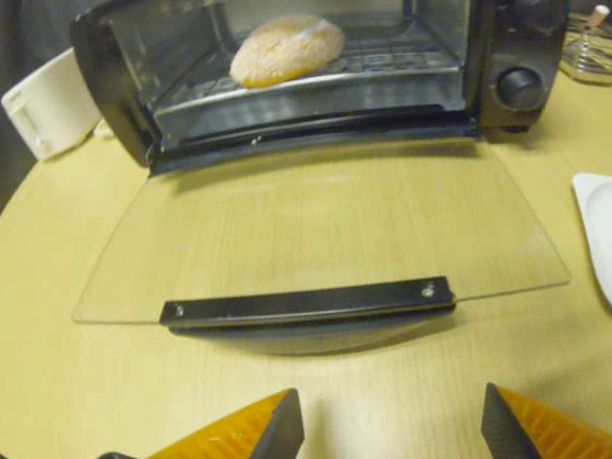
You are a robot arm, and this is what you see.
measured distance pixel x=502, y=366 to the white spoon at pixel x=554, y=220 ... not in view
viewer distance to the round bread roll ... 20.5 cm
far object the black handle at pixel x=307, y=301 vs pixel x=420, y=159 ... pixel x=420, y=159
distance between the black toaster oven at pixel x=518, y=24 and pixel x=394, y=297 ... 21.4 cm
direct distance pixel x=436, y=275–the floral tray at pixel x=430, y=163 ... no floral tray in this image
